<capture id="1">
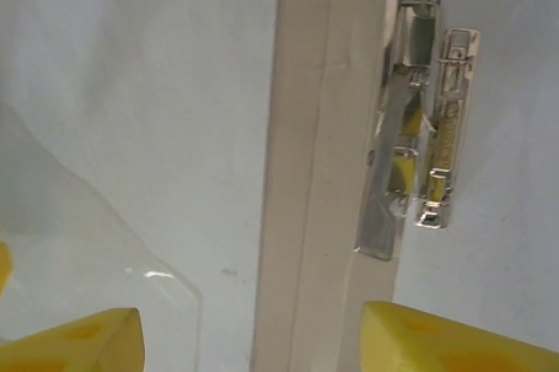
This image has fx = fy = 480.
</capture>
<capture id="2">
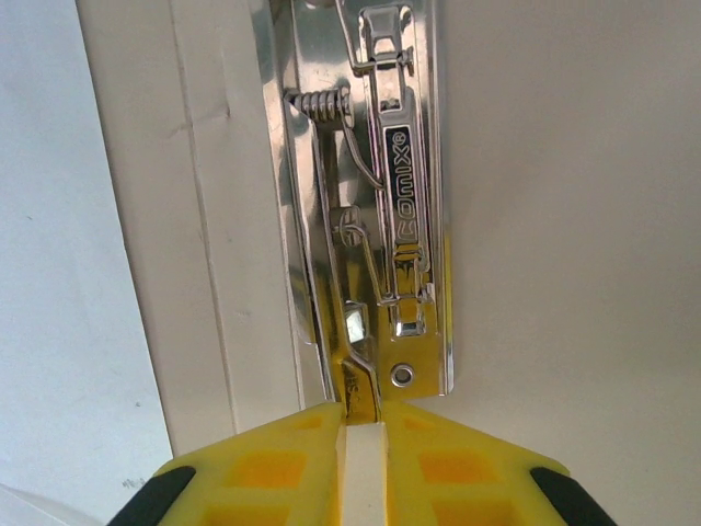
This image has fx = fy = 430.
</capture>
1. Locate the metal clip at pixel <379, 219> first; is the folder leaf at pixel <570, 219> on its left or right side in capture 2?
Right.
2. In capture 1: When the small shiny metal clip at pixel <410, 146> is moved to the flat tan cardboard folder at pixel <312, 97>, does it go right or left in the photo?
Left.
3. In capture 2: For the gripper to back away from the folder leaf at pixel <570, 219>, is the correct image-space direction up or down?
Down.
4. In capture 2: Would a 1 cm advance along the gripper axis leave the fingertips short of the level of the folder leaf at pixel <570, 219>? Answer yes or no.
Yes.
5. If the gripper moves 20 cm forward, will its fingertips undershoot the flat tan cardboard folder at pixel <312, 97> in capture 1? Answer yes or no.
No.
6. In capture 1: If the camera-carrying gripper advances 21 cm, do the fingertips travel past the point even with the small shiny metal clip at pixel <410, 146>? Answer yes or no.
Yes.
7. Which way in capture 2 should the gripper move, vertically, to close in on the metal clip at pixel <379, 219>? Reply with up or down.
Up.
